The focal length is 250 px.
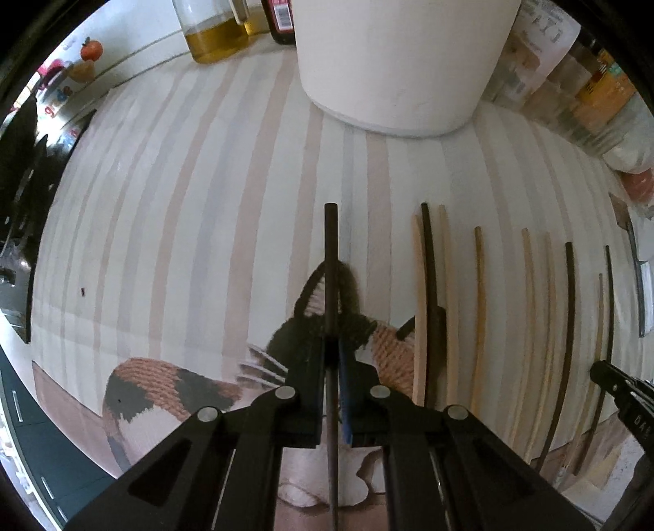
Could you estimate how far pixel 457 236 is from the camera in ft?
0.472

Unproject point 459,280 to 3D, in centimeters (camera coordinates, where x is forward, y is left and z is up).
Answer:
(13.9, -7.9, -0.2)

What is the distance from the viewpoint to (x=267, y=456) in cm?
4.7

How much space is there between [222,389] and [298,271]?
83 millimetres

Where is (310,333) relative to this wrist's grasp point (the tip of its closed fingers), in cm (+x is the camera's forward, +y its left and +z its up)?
(0.0, 1.1, 0.5)

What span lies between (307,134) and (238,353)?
0.153 m

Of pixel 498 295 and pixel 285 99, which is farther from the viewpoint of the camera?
pixel 285 99

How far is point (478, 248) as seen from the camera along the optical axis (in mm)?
142

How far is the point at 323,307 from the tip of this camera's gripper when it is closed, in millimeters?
20

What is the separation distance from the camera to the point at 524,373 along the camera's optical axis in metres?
0.125

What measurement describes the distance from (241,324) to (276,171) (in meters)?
0.101

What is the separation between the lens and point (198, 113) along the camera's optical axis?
0.169 metres

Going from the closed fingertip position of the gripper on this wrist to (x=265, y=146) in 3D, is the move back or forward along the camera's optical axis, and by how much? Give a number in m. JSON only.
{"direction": "forward", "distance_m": 0.027}

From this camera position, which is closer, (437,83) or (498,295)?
(437,83)

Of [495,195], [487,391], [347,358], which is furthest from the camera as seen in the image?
[495,195]

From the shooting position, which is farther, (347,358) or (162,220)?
(162,220)

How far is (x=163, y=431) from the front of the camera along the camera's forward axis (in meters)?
0.118

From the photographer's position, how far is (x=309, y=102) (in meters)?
0.164

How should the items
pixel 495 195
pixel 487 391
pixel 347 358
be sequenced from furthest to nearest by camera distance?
pixel 495 195, pixel 487 391, pixel 347 358

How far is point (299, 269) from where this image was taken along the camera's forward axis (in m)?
0.142

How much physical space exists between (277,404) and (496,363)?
0.457 ft

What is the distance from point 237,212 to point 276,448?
137 millimetres

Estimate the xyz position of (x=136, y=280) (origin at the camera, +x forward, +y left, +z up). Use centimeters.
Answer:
(14.2, 14.1, -0.2)

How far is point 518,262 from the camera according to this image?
14.0 centimetres

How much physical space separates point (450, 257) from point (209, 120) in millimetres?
217

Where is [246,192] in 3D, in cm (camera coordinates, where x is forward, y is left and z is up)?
(15.1, 5.5, 5.6)

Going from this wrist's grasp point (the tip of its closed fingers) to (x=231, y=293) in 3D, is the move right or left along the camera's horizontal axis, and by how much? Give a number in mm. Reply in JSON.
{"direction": "left", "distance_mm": 58}
